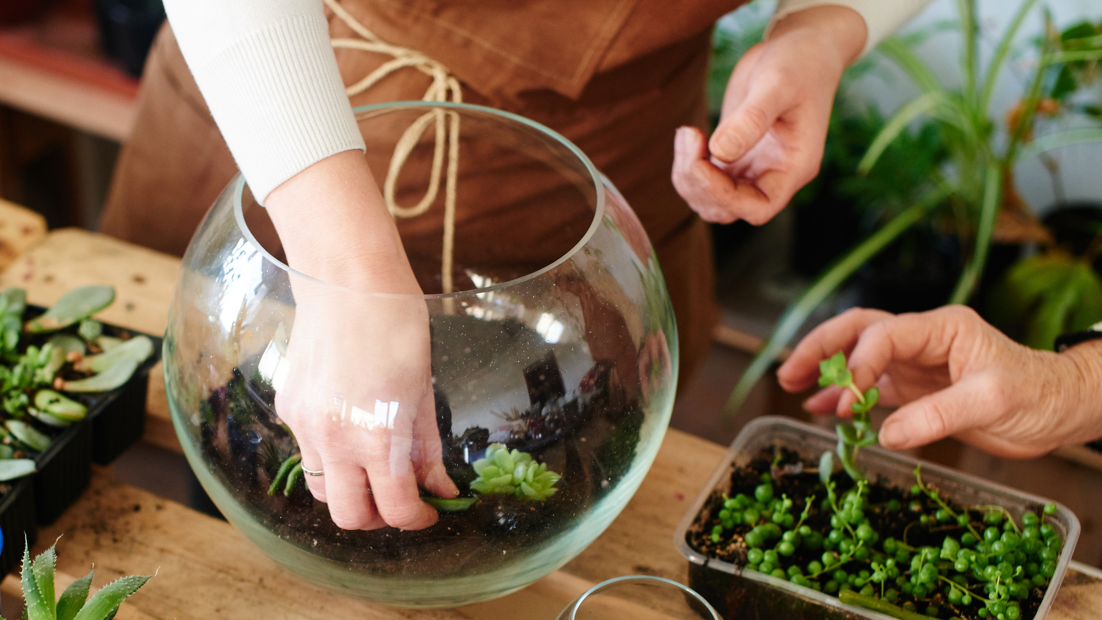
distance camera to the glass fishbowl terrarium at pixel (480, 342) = 75cm
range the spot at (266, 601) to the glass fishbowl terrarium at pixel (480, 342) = 23cm
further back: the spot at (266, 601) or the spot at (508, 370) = the spot at (266, 601)
